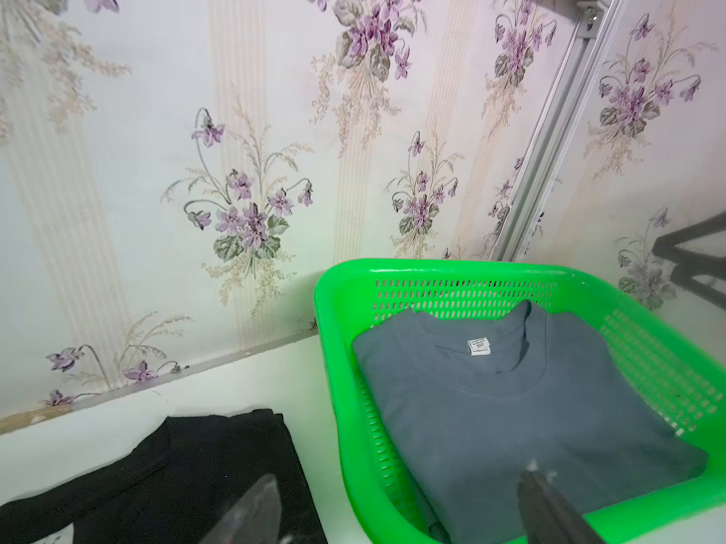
how far is the slate grey-blue t-shirt at pixel (x=501, y=416) in front of gripper along the direction its pointing

6.9 inches.

Is the slate grey-blue t-shirt at pixel (x=501, y=416) right of the gripper or left of it?

Right.

For alignment with the black t-shirt at pixel (x=163, y=495), is a left correction of the hand required? Yes or no?

Yes.

From the gripper's perspective, how far above or below its aim is the black t-shirt at pixel (x=163, y=495)?

4.4 inches down.

